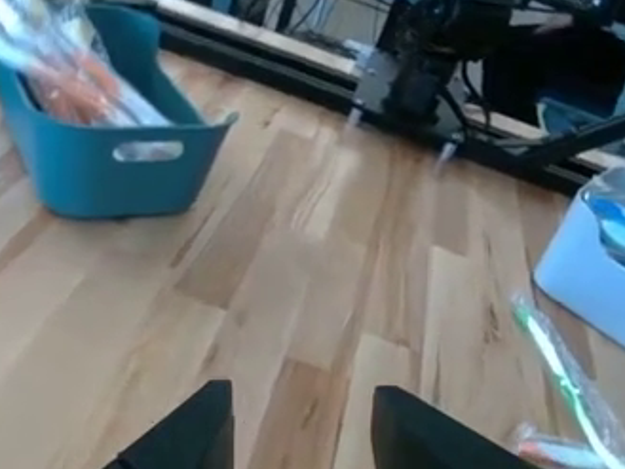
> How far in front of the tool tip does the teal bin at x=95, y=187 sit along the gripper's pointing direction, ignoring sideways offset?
317 mm
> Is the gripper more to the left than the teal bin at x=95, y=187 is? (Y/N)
N
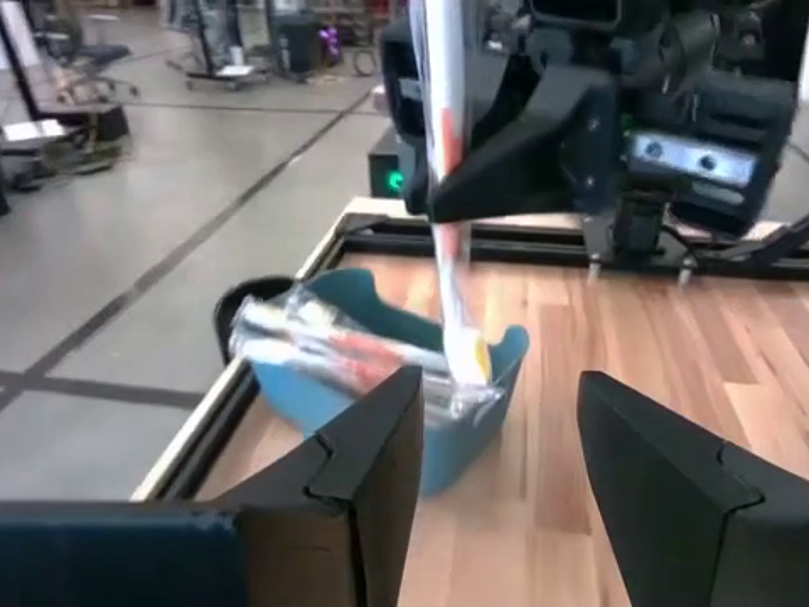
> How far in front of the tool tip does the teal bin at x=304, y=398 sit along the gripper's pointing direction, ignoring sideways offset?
251 mm
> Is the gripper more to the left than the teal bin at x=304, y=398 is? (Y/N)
N
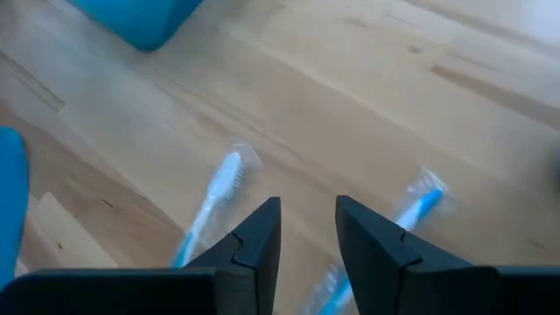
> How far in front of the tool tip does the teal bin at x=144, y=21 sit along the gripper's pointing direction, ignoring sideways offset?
135 mm
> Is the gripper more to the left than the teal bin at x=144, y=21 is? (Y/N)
N
